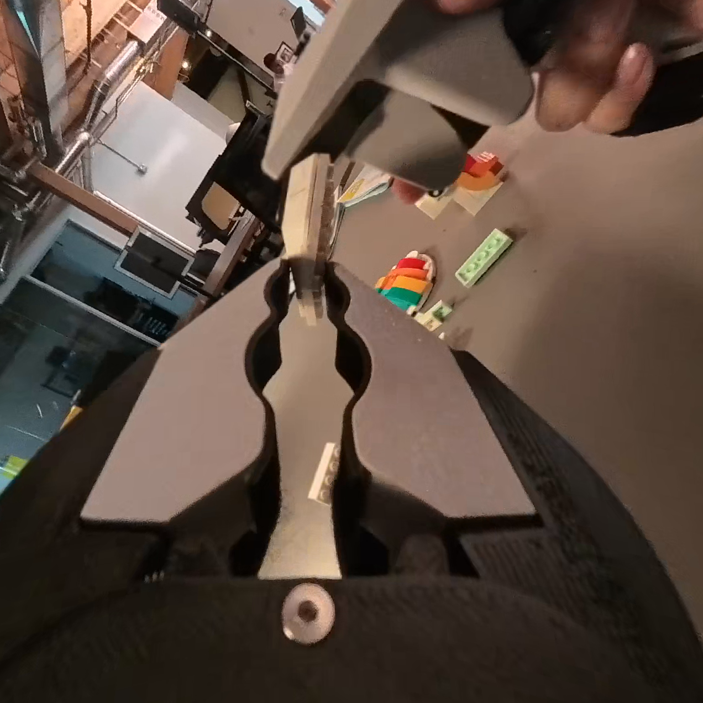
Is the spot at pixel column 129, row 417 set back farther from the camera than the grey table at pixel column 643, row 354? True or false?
false
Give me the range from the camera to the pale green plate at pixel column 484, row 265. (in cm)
23.3 cm
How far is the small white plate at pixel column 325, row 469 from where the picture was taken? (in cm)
25.9 cm
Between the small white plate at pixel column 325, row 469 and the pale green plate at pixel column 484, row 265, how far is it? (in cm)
14.1 cm
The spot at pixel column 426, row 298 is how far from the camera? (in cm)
27.1 cm
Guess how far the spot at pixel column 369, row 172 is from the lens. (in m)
0.493 m
